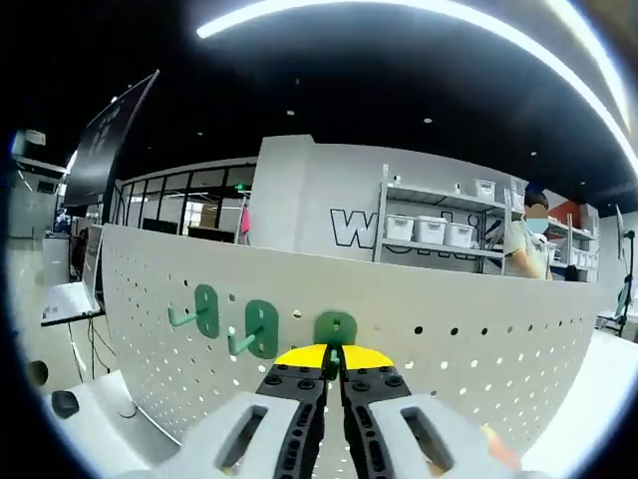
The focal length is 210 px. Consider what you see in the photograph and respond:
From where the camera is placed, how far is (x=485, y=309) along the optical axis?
10.6cm

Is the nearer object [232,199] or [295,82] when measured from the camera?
[295,82]

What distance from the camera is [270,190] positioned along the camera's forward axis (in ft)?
8.603

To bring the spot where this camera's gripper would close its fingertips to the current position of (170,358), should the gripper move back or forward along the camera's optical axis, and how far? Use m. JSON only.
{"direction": "forward", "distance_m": 0.022}

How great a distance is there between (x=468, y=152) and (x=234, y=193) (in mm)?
3855

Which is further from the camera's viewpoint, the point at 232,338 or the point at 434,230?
the point at 434,230

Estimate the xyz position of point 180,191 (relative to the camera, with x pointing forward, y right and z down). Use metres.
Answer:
(3.691, -3.317, -1.214)

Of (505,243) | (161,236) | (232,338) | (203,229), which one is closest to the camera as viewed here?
(232,338)

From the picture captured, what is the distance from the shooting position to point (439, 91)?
146.9 cm

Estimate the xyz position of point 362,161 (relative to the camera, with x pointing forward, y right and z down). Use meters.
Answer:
(2.682, 0.426, -1.150)

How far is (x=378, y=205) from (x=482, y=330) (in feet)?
8.598

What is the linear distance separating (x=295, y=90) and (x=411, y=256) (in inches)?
94.79

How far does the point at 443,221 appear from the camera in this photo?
1868 millimetres

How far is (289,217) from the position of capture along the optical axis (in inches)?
100.95

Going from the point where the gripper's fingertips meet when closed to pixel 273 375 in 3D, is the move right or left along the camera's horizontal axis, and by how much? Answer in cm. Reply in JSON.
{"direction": "left", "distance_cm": 3.4}

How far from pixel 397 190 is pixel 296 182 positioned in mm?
1257

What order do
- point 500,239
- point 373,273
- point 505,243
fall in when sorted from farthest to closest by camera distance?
point 500,239 > point 505,243 > point 373,273

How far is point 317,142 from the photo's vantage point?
9.226 feet

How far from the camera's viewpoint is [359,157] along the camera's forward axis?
269.3 cm

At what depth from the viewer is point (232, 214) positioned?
3433mm

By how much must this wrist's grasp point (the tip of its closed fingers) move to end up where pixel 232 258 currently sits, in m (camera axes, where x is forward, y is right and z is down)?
(0.006, -0.079, -0.046)

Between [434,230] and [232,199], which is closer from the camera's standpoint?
[434,230]

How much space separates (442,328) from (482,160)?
3362 millimetres

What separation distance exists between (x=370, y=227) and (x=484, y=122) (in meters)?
2.015

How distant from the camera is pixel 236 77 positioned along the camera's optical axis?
5.027 feet

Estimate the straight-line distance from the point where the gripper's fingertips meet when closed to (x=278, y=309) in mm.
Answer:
47

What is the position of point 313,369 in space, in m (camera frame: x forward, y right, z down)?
(0.079, -0.007, 0.053)
